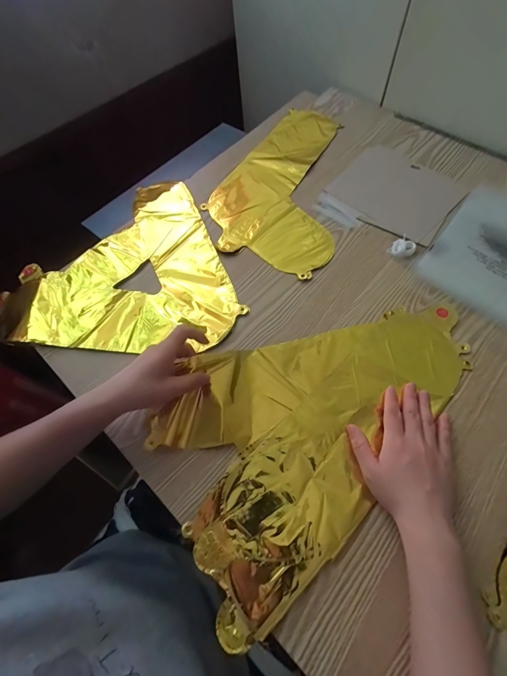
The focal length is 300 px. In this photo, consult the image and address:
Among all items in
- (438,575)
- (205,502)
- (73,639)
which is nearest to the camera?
(73,639)

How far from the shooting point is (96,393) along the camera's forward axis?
30.9 centimetres

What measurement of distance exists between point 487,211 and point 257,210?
0.38 meters

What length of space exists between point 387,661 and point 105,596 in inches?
10.08

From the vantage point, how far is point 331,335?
41.1 centimetres

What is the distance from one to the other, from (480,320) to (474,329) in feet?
0.06

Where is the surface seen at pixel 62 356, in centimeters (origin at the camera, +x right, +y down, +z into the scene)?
(-27.4, 2.7, 42.4)

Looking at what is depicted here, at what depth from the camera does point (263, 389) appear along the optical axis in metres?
0.37

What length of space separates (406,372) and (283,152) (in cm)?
49.3

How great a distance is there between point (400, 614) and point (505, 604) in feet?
0.33

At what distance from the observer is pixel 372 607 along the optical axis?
0.916ft

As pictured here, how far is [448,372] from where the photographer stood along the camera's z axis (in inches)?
14.86

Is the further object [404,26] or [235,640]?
[404,26]

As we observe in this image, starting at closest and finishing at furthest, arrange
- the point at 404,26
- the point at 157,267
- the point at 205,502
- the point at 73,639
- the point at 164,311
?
1. the point at 73,639
2. the point at 205,502
3. the point at 164,311
4. the point at 157,267
5. the point at 404,26

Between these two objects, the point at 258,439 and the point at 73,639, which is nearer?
the point at 73,639

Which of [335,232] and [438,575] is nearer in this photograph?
[438,575]

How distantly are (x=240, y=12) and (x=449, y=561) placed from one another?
1.40 metres

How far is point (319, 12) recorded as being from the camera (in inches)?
39.67

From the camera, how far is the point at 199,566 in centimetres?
29.8

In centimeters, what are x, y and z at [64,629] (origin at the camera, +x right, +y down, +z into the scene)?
(-13.8, 21.2, 21.5)

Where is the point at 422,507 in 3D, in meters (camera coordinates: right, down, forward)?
(0.158, 0.159, 0.277)

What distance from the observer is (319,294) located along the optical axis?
1.452ft

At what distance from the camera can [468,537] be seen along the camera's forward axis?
29.9 cm
